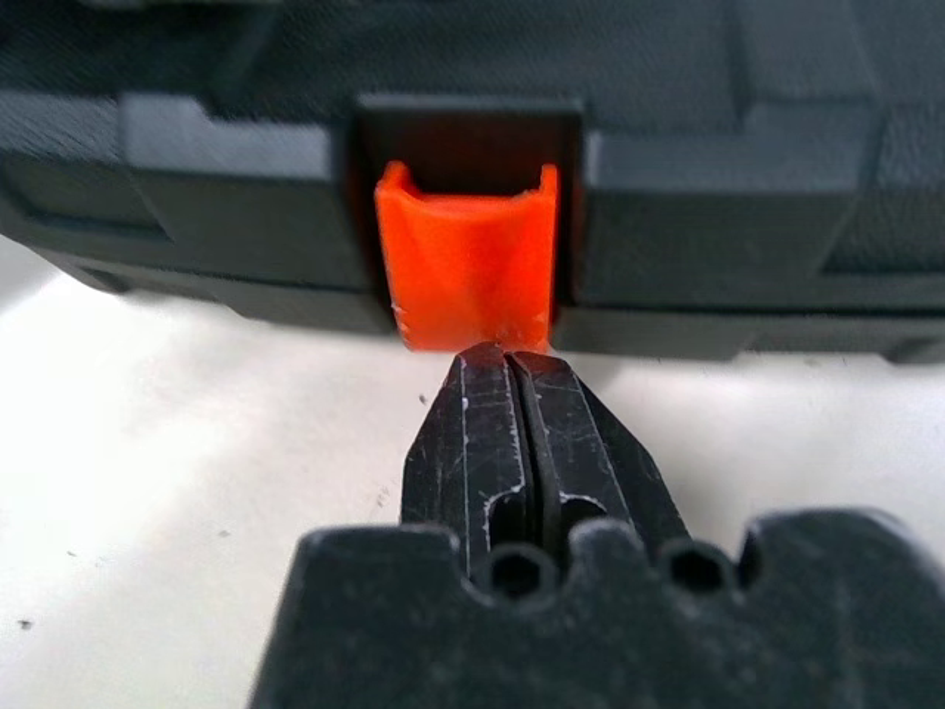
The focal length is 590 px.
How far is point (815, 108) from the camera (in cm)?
7.3
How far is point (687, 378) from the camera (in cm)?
12.0
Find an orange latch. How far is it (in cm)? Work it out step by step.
Pixel: (467, 257)
Edges: (384, 256), (553, 259)
Size in the image = sqrt((553 - 384)**2 + (259 - 256)**2) = 169 px
Real size ~ 2.6 cm
Distance from the camera = focal length * real size / size in the image = 590 * 2.6 / 169 = 9.1 cm
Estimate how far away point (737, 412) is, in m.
0.116
